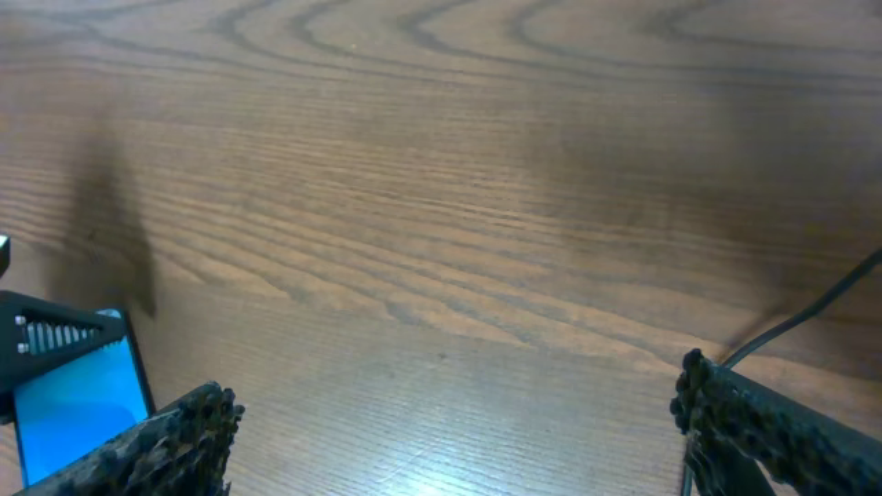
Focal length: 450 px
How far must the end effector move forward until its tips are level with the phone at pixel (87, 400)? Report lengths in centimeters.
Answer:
17.1cm ahead.
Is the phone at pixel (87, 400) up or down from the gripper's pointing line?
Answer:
The gripper should go down.
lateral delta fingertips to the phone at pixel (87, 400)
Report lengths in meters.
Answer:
Approximately 0.254m left.
